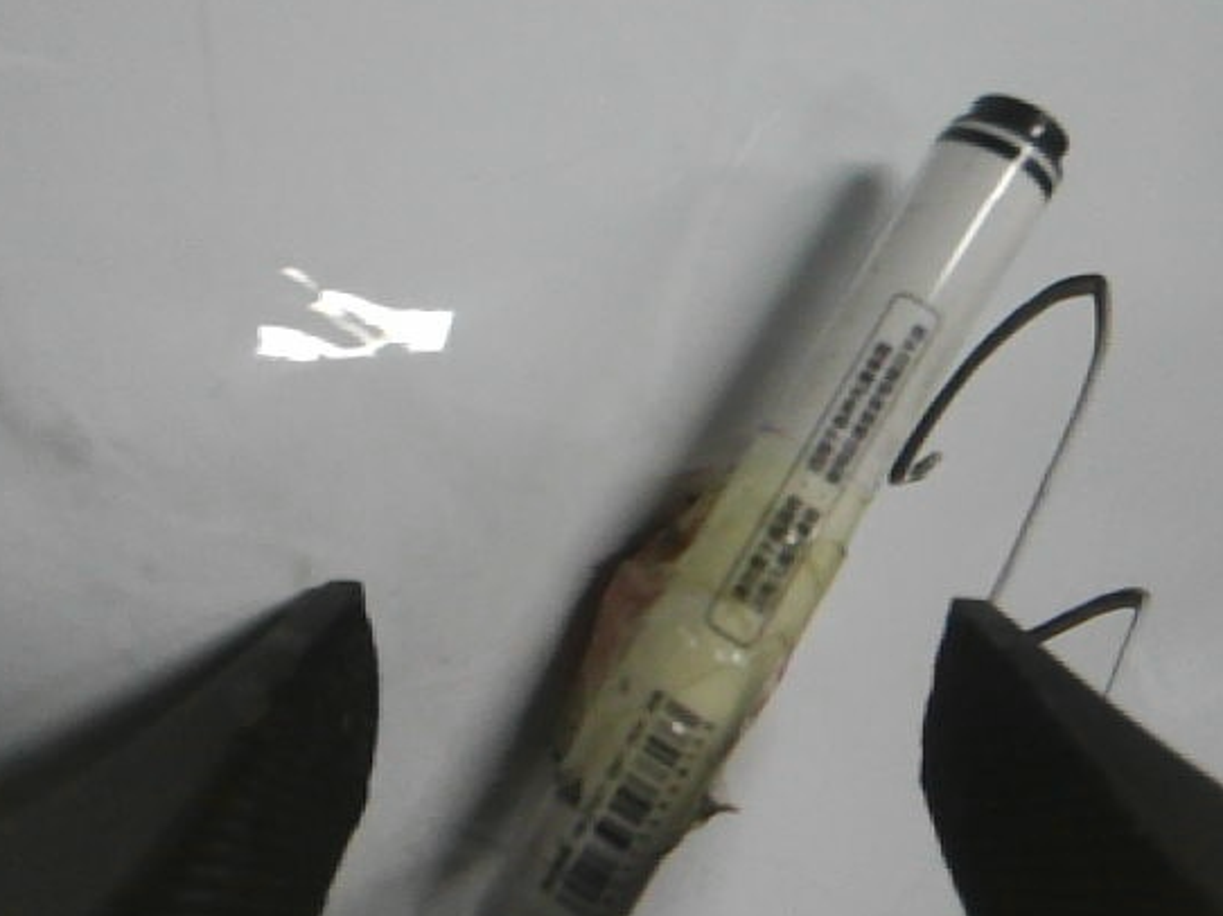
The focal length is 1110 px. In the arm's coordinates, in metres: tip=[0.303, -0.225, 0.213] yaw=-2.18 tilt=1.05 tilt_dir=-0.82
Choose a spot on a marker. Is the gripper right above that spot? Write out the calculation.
Marker: pixel (860, 423)
Spot straight below the gripper: (646, 677)
Offset right in the picture ≈ 0.016 m
Offset up in the picture ≈ 0.024 m
Picture right, in the arm's axes = (cos(yaw), sin(yaw)) = (cos(-2.18), sin(-2.18)) = (-0.572, -0.820)
Picture up, in the arm's axes = (-sin(yaw), cos(yaw)) = (0.820, -0.572)
Move = offset right * picture right + offset up * picture up = 0.016 * (-0.572, -0.820) + 0.024 * (0.820, -0.572) = (0.011, -0.027) m
Goal = tip + move = (0.303, -0.225) + (0.011, -0.027) = (0.314, -0.252) m
Length of the move = sqrt(0.011^2 + (-0.027)^2) = 0.029 m
Lined up (within 0.02 m)? 0.029 >= 0.02, so no
